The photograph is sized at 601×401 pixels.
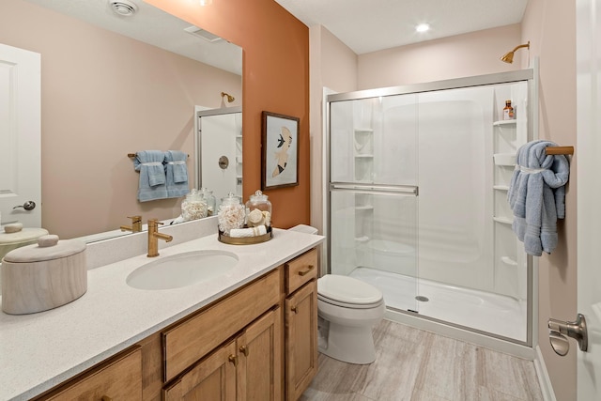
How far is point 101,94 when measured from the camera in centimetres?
130

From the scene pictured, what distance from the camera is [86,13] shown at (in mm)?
1252

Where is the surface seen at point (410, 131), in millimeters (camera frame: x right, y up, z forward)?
(941, 585, 2641)

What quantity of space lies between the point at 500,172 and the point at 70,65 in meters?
3.09

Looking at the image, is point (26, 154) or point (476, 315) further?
point (476, 315)

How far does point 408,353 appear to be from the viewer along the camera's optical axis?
2.15m

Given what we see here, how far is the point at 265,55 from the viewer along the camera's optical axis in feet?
7.45

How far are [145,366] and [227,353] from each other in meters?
0.33

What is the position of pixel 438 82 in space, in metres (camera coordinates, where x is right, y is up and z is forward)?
(1.03, 0.89, 2.32)

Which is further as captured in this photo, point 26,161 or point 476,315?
point 476,315

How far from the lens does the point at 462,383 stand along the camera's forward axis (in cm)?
185

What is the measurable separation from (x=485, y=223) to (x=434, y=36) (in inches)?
71.8

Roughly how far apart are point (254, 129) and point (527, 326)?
2.31 meters

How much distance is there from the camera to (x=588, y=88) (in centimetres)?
62

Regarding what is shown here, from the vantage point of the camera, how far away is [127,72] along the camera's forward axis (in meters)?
1.39

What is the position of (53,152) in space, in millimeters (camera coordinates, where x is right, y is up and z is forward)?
(-927, 180, 1165)

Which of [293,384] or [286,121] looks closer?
[293,384]

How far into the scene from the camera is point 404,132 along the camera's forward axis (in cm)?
266

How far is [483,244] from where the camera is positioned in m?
2.87

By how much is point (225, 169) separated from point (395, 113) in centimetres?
156

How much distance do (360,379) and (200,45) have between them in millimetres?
2192

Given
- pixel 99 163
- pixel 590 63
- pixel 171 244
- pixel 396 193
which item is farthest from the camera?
pixel 396 193

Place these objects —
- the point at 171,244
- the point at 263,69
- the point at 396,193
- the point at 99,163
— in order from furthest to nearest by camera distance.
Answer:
the point at 396,193 → the point at 263,69 → the point at 171,244 → the point at 99,163
